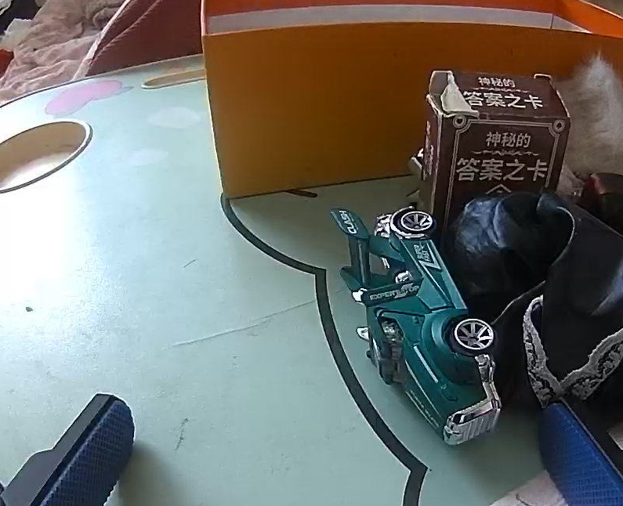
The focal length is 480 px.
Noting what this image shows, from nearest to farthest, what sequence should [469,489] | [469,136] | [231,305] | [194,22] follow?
[469,489], [469,136], [231,305], [194,22]

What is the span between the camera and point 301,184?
188 millimetres

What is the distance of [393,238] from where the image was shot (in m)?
0.123

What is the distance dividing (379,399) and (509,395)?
3.3 cm

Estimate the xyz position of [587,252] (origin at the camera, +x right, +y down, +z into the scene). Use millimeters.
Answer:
(63, 0, 97)

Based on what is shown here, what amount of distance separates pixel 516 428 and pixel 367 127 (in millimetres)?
116

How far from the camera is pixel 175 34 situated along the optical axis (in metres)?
0.328

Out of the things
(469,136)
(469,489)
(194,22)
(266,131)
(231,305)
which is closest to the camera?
(469,489)

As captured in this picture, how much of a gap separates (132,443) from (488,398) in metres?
0.084

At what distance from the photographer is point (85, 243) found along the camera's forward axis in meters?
0.170

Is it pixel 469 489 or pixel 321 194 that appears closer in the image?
pixel 469 489

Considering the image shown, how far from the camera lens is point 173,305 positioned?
0.145m

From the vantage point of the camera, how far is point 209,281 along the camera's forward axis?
0.153m

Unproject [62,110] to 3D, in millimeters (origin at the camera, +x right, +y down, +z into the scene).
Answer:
(-164, -93, 276)

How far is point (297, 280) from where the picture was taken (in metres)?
0.153

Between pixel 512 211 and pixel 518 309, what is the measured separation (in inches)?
0.94

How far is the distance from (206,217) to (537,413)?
0.132 m

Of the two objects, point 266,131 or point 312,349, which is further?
point 266,131

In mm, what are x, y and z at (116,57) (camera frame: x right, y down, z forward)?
(-150, -149, 325)

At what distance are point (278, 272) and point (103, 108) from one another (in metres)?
0.191

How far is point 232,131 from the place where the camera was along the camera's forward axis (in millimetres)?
167

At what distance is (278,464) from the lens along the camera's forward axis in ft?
0.348

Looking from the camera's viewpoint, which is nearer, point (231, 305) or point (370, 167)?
point (231, 305)
